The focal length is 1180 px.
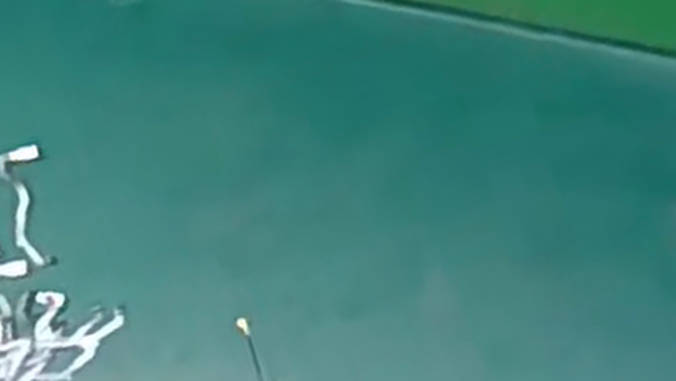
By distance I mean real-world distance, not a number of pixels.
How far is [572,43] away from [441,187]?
82 mm

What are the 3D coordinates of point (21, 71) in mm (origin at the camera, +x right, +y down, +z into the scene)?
(-135, -51, 519)

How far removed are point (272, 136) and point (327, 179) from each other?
31 millimetres

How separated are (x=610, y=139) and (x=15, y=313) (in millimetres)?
250

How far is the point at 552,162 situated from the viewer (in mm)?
483

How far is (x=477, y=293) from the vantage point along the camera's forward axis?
476 mm

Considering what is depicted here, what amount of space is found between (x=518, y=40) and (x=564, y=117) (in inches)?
1.54

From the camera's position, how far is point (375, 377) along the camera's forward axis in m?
0.469

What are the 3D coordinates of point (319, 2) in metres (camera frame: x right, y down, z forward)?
(-0.008, -0.082, 0.520)

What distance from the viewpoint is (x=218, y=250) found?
1.616ft

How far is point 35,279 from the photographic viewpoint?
1.592 ft

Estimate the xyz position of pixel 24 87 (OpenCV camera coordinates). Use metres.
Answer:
(-0.133, -0.044, 0.517)

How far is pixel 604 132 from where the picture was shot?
0.482 m

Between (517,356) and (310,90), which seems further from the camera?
(310,90)

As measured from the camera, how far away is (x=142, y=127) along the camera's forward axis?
511 mm

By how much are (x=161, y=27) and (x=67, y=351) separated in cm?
14.7

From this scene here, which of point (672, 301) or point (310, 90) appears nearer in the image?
point (672, 301)

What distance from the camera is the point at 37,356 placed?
473mm

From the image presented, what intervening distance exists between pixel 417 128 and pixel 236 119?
0.257 ft

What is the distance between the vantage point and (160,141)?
0.510 metres
